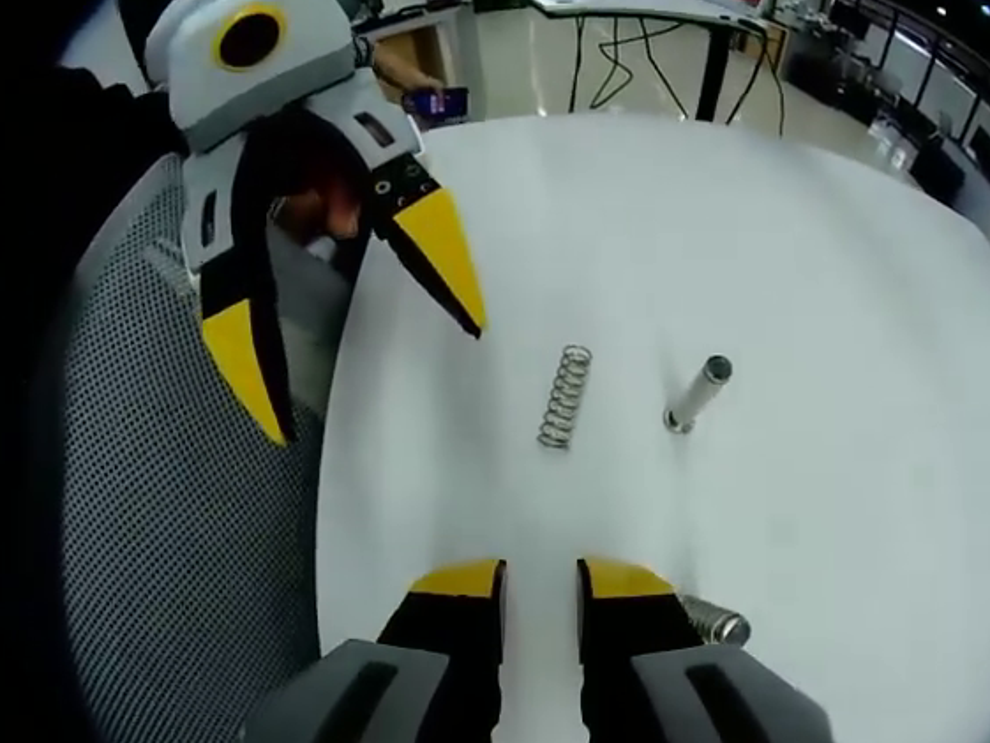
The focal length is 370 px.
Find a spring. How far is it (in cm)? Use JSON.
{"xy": [558, 422], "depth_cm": 18.2}
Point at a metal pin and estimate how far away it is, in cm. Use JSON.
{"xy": [680, 417], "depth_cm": 17.0}
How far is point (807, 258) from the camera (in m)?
0.222
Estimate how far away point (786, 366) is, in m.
0.188
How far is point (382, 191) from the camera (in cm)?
10.1
